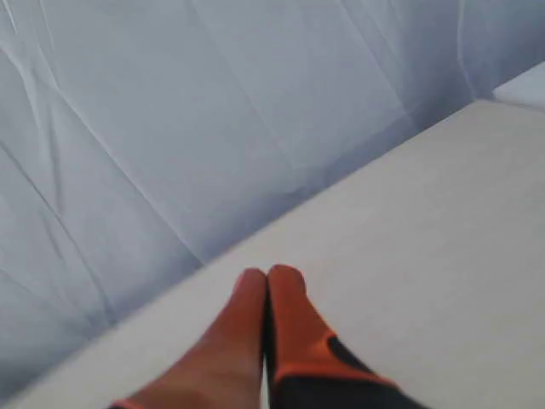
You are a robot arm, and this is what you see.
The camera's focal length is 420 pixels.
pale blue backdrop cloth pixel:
(171, 111)
